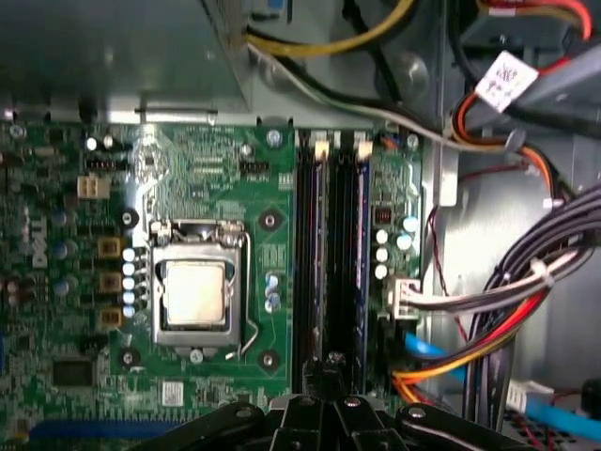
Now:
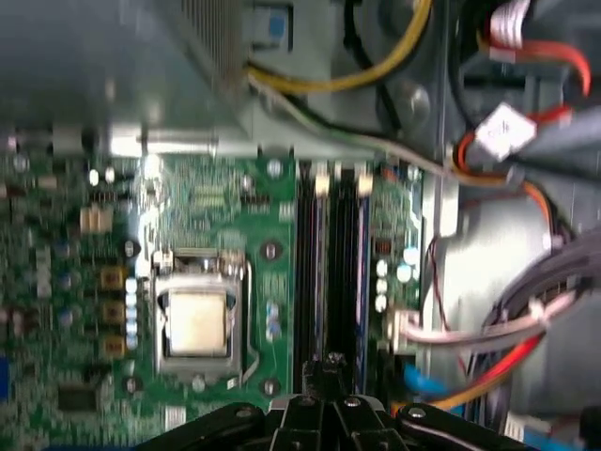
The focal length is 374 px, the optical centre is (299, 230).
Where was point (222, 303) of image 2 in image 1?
[220, 274]
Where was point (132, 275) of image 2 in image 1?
[130, 245]
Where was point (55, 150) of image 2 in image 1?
[53, 119]
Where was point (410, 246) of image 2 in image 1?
[410, 216]
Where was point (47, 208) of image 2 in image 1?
[44, 177]
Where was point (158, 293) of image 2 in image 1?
[155, 263]
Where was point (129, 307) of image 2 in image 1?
[126, 277]
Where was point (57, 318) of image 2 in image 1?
[53, 289]
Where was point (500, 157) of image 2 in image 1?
[499, 108]
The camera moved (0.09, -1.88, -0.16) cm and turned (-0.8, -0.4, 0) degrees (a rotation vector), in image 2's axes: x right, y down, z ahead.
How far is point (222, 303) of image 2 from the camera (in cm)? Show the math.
Same point in image 1: (220, 274)
Lens distortion: small
Corrected for the turn = (220, 274) rotated by (0.8, 0.4, 0) degrees = (223, 269)
Parallax in y = 269 − 303 = -34 px
Pixels from centre = 269 − 230 = 39 px
Depth = (focal length × move down − pixels from centre × move ahead) ÷ parallax = (374 × (-1.88) − 39 × (-0.16)) ÷ (-34) = (-703.12 − (-6.24)) ÷ (-34) = -696.88 ÷ (-34) = 20.5 cm
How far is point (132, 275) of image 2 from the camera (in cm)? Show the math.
Same point in image 1: (130, 245)
Lens distortion: small
Corrected for the turn = (130, 245) rotated by (0.8, 0.4, 0) degrees = (133, 240)
Parallax in y = 240 − 275 = -35 px
Pixels from centre = 240 − 230 = 10 px
Depth = (focal length × move down − pixels from centre × move ahead) ÷ parallax = (374 × (-1.88) − 10 × (-0.16)) ÷ (-35) = (-703.12 − (-1.6)) ÷ (-35) = -701.52 ÷ (-35) = 20.0 cm
